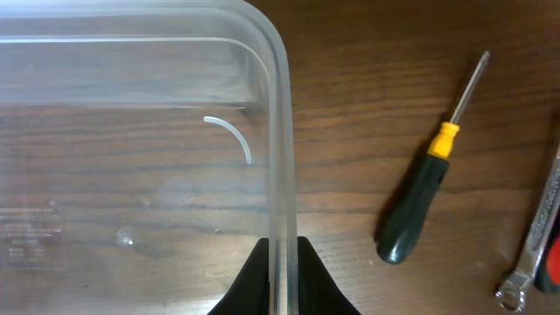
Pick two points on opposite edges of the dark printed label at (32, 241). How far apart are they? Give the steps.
Physical size ≈ 4.2 cm
Edge pixels: (32, 208), (32, 268)
Apparent size = 268 - 208 = 60 px
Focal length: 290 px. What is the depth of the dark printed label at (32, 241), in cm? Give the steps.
Distance = focal length * physical size / apparent size = 290 * 4.2 / 60 = 20.3 cm
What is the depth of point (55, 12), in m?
0.167
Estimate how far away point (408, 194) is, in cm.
18.3
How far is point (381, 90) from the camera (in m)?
0.185
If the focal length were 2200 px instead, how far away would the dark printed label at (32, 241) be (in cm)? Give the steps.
Distance = focal length * physical size / apparent size = 2200 * 4.2 / 60 = 154.0 cm
